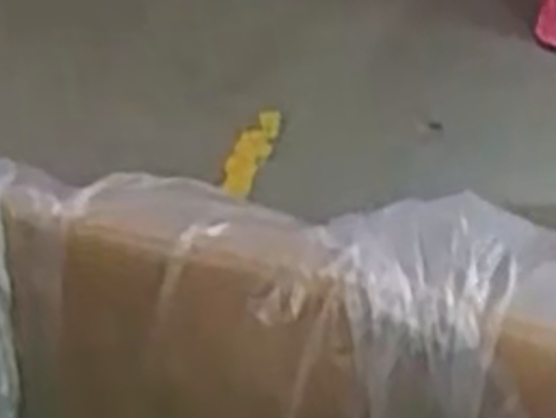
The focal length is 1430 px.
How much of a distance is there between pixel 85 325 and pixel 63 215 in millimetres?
61

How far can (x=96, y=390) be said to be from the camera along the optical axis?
80.1 cm

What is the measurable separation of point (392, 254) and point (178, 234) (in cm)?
11.1

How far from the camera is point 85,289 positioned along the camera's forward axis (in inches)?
30.23

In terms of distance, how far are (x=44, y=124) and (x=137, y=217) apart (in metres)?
0.987

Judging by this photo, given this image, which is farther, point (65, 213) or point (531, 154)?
point (531, 154)

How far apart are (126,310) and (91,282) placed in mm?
23

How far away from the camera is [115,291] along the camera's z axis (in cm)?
76.4

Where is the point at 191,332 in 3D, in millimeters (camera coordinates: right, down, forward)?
(-44, 64, 755)

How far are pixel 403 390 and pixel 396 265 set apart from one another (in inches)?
2.52

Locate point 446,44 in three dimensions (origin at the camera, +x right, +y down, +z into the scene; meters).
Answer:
(0.229, -0.225, 1.945)

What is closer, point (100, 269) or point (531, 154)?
point (100, 269)

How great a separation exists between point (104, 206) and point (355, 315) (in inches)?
5.95

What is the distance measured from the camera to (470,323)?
0.714 meters

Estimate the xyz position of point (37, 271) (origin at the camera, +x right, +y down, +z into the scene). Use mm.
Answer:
(-123, 32, 769)

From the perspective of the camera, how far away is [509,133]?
1.868 meters

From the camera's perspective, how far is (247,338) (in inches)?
29.51

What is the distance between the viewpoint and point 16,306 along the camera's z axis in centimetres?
78.4

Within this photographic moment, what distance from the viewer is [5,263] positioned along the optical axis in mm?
774

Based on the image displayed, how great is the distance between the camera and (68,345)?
0.787 m
